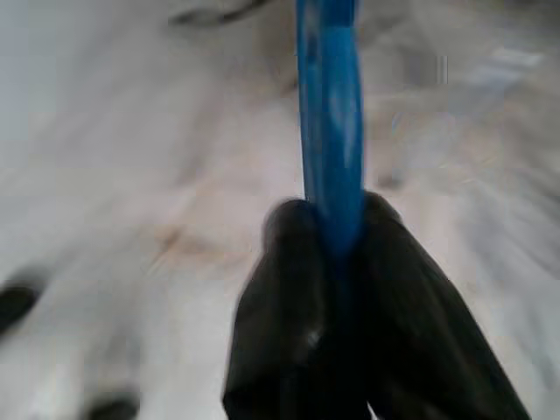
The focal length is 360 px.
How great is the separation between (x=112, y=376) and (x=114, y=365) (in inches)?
0.76

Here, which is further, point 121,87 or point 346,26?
point 121,87

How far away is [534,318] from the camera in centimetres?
86.8

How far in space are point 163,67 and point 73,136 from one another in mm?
287

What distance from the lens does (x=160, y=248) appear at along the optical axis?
30.34 inches

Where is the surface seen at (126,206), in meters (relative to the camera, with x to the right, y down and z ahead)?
(-0.351, 0.000, 0.808)

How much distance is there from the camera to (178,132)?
88.2 cm

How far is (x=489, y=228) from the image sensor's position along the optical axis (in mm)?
923

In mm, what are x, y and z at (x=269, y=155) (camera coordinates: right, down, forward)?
(-25, -131, 899)

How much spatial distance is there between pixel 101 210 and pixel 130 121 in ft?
0.770

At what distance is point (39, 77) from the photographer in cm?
88.0

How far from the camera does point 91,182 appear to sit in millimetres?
825

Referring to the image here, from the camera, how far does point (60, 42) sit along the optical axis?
912 millimetres

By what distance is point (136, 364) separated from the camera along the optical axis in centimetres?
67.1

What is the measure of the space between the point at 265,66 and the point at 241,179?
0.355 metres

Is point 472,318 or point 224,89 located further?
point 224,89

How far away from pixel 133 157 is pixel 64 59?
1.069ft

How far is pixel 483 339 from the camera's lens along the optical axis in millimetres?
62

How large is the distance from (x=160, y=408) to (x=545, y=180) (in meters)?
1.147

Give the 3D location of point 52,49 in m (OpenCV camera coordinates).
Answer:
(-0.584, -0.405, 0.905)
